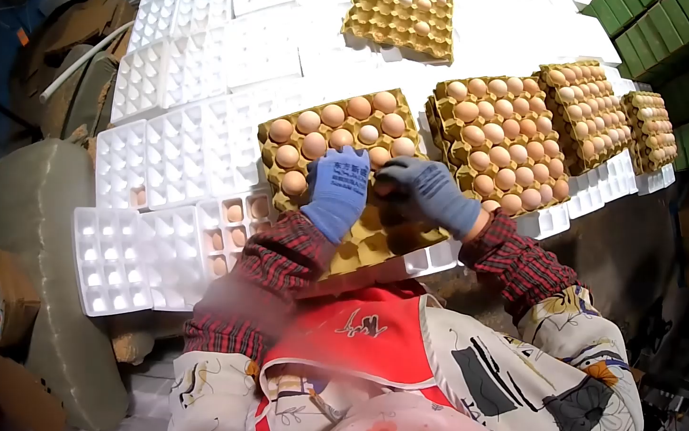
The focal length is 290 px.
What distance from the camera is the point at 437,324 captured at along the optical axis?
0.293m

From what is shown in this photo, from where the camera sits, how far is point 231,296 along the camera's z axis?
1.059ft

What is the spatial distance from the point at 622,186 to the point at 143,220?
1427 millimetres

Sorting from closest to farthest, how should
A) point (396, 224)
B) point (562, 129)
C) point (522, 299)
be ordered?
point (522, 299) → point (396, 224) → point (562, 129)

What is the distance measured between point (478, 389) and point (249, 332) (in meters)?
0.255

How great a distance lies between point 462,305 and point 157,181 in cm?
150.4

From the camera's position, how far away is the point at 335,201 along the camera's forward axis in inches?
14.64

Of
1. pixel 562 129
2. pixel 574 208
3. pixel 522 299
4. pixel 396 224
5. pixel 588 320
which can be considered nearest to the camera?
pixel 588 320

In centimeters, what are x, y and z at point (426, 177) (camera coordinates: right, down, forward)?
(11.3, -5.2, 38.7)

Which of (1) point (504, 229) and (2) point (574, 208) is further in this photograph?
(2) point (574, 208)

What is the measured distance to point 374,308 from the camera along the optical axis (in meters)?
0.385

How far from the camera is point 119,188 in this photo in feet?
1.979

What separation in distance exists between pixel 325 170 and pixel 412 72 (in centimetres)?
42.7

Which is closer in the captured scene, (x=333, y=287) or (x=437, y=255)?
(x=333, y=287)

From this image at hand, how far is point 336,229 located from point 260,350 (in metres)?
0.179

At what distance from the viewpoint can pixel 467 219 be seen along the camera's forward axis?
0.373 m

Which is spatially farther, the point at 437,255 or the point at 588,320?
the point at 437,255

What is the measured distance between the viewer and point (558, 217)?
0.617m

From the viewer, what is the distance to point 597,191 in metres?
0.627

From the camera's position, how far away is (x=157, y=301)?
584mm

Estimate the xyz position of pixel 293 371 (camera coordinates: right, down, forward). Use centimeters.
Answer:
(-5.0, 15.2, 25.1)

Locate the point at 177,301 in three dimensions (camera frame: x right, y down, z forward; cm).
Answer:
(-39.5, 21.3, 59.0)

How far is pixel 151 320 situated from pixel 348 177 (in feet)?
2.591
